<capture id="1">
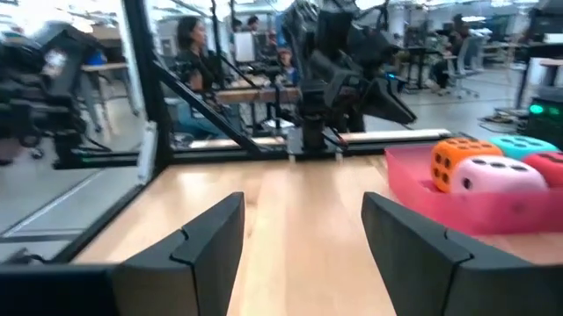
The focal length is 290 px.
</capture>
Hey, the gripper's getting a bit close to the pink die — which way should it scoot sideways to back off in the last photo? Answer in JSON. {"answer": "left"}
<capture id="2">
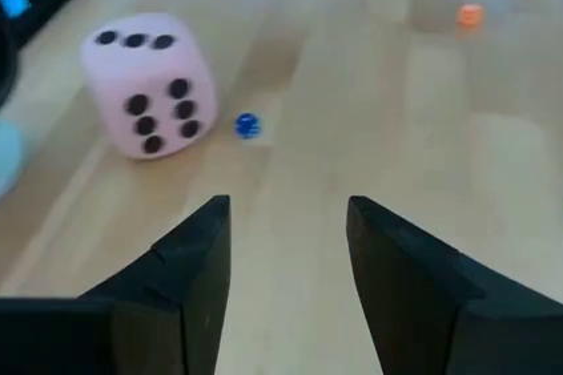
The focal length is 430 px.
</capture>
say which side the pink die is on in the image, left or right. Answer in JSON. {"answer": "left"}
